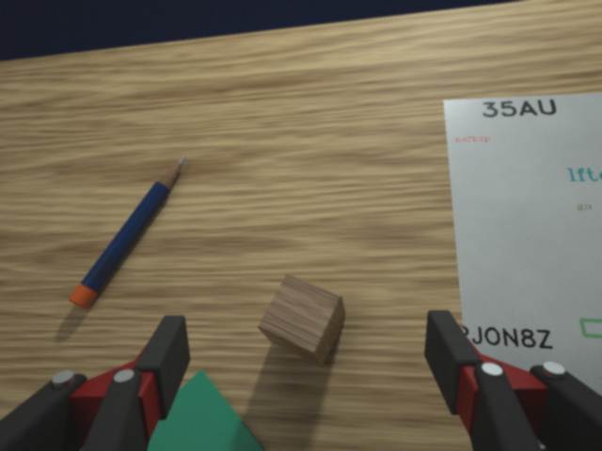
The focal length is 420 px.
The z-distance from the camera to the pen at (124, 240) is 228 millimetres.
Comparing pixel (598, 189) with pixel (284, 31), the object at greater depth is pixel (284, 31).
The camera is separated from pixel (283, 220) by 228 millimetres.
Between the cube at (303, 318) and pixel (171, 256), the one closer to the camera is the cube at (303, 318).
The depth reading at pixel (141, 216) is 234 millimetres.
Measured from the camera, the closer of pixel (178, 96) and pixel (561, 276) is pixel (561, 276).
